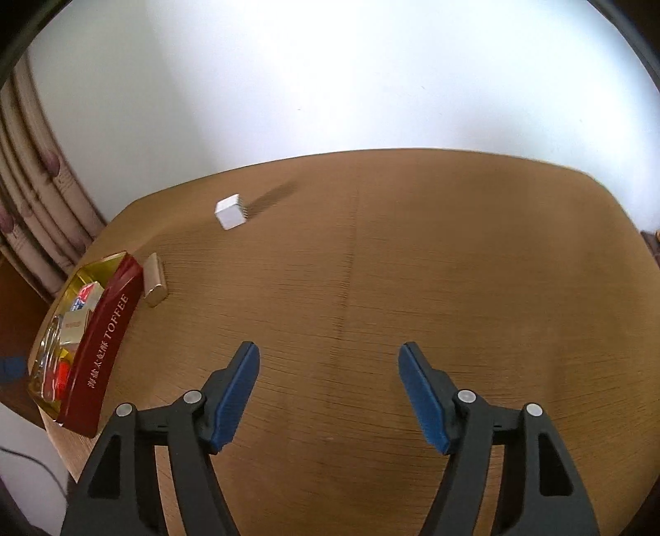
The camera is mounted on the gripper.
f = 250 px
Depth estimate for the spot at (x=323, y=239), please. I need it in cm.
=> 25.8 cm
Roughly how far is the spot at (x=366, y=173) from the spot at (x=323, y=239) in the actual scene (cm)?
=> 14.7 cm
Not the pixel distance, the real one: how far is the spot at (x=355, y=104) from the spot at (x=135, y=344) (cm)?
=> 45.9 cm
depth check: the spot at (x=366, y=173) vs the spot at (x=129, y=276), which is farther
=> The spot at (x=366, y=173)
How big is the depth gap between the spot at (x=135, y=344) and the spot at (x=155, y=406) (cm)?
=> 5.2 cm
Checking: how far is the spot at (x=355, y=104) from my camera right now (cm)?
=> 34.0 cm
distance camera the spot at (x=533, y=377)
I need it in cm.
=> 12.3 cm
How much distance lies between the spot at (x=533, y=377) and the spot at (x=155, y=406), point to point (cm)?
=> 30.5 cm
